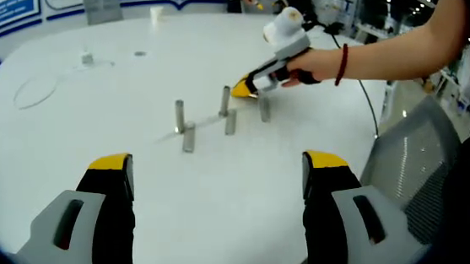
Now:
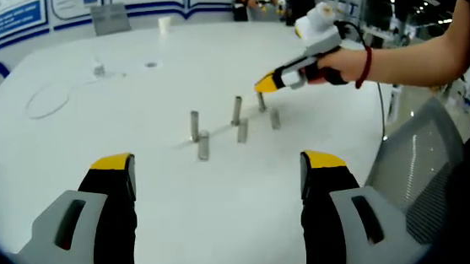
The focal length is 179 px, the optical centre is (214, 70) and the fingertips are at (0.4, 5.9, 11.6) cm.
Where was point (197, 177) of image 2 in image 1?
[185, 170]
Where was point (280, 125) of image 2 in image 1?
[270, 117]
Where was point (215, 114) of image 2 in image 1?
[202, 103]
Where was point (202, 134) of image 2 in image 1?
[188, 125]
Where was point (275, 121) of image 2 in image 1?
[265, 114]
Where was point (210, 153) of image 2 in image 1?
[196, 145]
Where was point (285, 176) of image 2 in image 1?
[276, 171]
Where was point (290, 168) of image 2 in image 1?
[283, 162]
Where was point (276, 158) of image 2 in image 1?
[267, 151]
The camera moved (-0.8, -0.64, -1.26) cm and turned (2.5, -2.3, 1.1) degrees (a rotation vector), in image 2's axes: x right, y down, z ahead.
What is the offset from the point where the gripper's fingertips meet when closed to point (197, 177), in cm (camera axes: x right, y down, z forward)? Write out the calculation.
Same point in image 1: (185, 170)
Lens distortion: too large to triangulate
Depth ≈ 21.4 cm
Right of the camera ≈ -2.3 cm
Down from the camera ≈ 14.7 cm
From the fingertips = (right, down, depth) - fingertips = (-2.3, 14.7, 21.4) - (0.4, 5.9, 11.6) = (-2.7, 8.8, 9.8) cm
Between the fingers? no
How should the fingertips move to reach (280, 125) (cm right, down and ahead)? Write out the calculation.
Same point in image 1: (270, 117)
Lens distortion: small
Corrected for the turn = (270, 117) rotated by (-2.5, 2.3, -1.1) degrees = (280, 125)
Parallax in x = 280 - 280 = 0 px, too small to triangulate
Depth ≈ 31.9 cm
Right of the camera ≈ 12.7 cm
Down from the camera ≈ 10.6 cm
From the fingertips = (right, down, depth) - fingertips = (12.7, 10.6, 31.9) - (0.4, 5.9, 11.6) = (12.3, 4.7, 20.3) cm
Between the fingers? no
